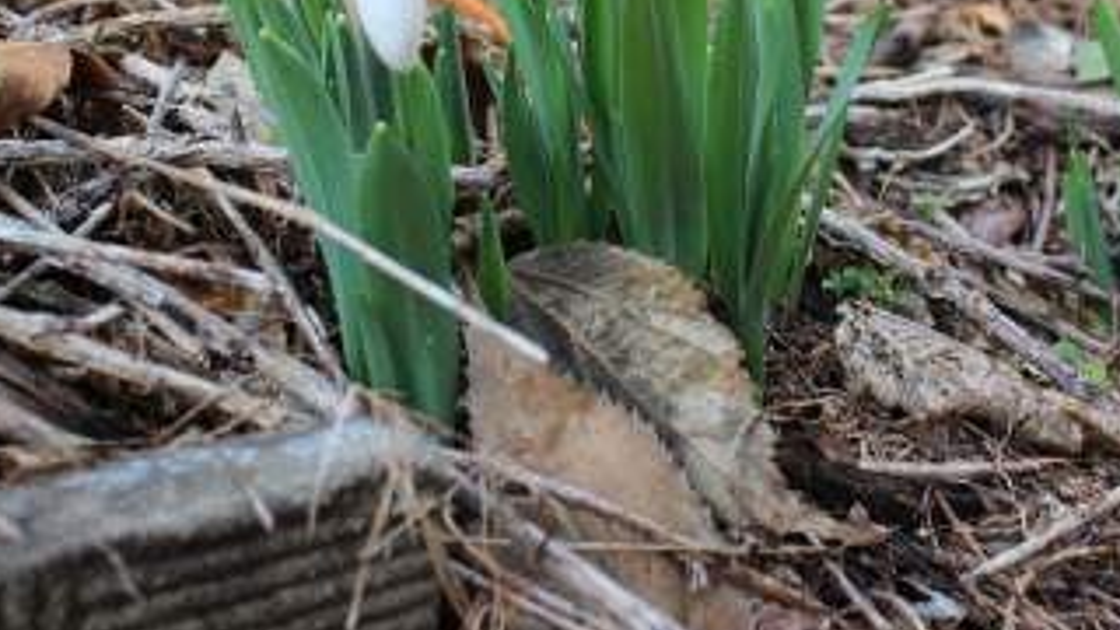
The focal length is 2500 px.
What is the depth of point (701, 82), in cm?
48.9
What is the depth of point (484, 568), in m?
0.44
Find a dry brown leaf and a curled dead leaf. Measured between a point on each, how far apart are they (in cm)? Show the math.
Dry brown leaf: pixel (624, 484), depth: about 45.1 cm
Curled dead leaf: pixel (666, 376), depth: about 47.3 cm
Difference across the image: about 1.9 cm
Depth difference = 47.3 - 45.1 = 2.2 cm
Distance = sqrt(difference across the image^2 + depth difference^2) = sqrt(1.9^2 + 2.2^2) = 2.9 cm
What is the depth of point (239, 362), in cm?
46.9
